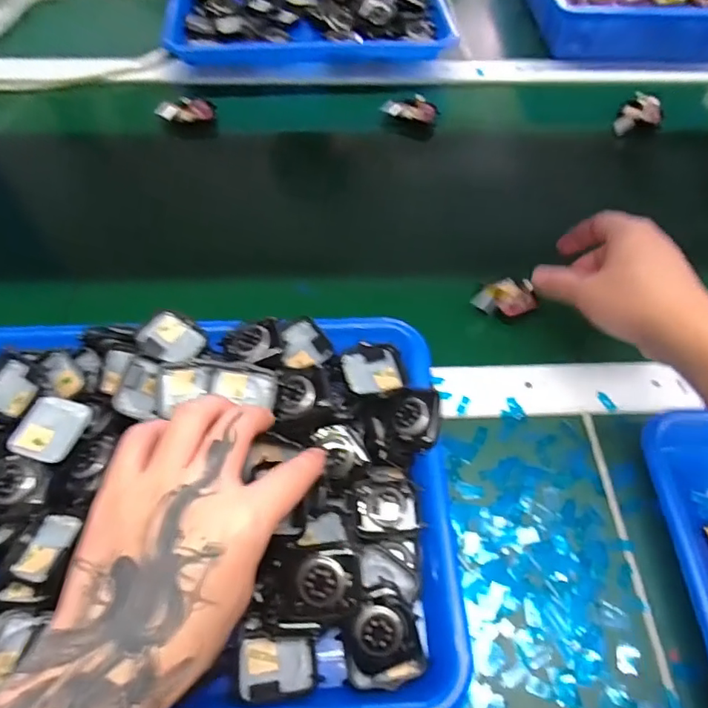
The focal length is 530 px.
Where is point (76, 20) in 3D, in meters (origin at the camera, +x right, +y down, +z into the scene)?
(-0.385, -0.463, 0.740)

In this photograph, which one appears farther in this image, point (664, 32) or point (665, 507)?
point (664, 32)

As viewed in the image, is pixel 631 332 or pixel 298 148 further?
pixel 298 148

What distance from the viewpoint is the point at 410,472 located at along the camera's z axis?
346 mm

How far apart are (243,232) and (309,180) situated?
19.6 centimetres

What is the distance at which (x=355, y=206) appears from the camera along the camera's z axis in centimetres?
120.2

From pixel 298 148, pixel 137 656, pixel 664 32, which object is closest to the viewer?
pixel 137 656

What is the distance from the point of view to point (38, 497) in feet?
0.998

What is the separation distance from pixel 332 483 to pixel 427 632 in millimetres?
99

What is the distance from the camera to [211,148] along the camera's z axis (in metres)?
0.921

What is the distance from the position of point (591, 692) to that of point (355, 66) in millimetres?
637

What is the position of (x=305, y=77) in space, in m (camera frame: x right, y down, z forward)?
(-0.058, -0.328, 0.633)

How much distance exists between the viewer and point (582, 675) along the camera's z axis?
30.2 centimetres

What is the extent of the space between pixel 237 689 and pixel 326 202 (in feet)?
3.398

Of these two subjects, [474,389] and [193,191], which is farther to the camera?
[193,191]

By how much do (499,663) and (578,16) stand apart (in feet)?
2.133

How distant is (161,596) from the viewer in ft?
0.698

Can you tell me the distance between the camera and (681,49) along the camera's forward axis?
0.640m

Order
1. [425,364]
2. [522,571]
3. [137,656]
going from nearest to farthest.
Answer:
[137,656] < [522,571] < [425,364]

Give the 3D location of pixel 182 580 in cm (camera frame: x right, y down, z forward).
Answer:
(-6.9, 9.1, 21.5)

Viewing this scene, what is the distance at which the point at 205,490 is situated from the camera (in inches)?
9.13

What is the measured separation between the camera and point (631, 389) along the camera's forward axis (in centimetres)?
40.1

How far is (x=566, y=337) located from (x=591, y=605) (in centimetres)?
19.4
